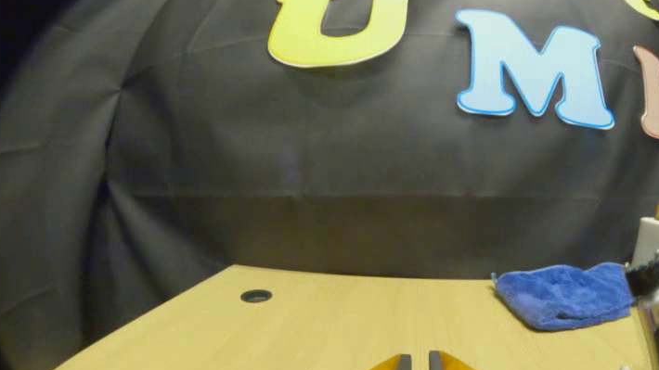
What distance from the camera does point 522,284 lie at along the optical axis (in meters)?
0.400

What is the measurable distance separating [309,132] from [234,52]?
1.044 feet

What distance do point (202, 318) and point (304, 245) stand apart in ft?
0.933

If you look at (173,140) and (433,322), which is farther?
(173,140)

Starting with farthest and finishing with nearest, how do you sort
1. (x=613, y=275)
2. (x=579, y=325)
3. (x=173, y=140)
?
(x=173, y=140)
(x=613, y=275)
(x=579, y=325)

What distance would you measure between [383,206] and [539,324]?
1.207ft

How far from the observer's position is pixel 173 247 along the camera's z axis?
67.9 centimetres

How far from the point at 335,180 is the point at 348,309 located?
0.903 ft

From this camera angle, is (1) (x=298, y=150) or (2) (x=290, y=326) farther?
(1) (x=298, y=150)

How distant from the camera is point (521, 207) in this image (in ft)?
1.620

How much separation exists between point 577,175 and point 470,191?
253 mm

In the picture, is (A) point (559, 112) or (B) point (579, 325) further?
(A) point (559, 112)

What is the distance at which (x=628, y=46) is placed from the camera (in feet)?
1.333

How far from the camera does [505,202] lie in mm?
502

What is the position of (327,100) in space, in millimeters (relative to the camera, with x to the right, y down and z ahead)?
(-13, -193, 583)

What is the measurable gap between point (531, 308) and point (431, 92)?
48.7 centimetres

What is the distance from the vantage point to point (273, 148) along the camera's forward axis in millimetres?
603

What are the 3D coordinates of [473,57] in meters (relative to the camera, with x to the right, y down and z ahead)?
(0.277, -0.326, 0.528)

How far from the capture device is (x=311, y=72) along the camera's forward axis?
0.585 meters

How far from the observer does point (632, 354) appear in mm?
158

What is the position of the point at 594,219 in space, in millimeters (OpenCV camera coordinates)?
(562, 62, 447)

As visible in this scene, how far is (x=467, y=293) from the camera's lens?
0.465m

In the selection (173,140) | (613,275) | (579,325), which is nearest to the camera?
(579,325)
